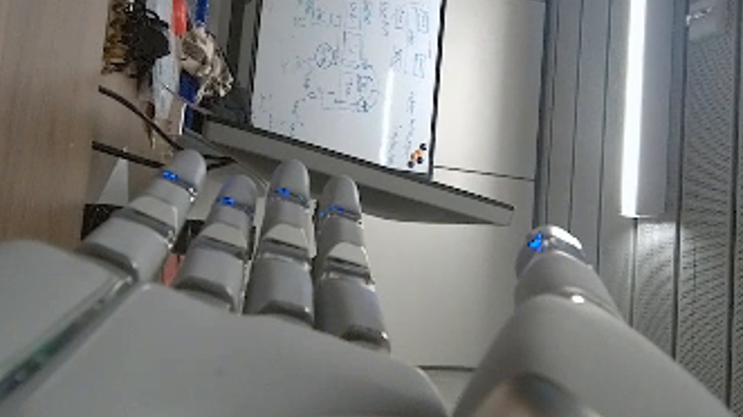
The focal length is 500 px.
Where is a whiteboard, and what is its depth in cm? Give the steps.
Location: (351, 19)
Edge pixels: (263, 1), (441, 20)
Size in pixels = sqrt((441 - 263)^2 + (20 - 1)^2) = 179 px
Physical size ≈ 74.7 cm
Depth = focal length * physical size / size in pixels = 500 * 74.7 / 179 = 208.7 cm
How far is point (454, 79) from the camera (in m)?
2.39
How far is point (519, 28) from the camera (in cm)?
249.2
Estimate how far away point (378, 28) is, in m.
2.07
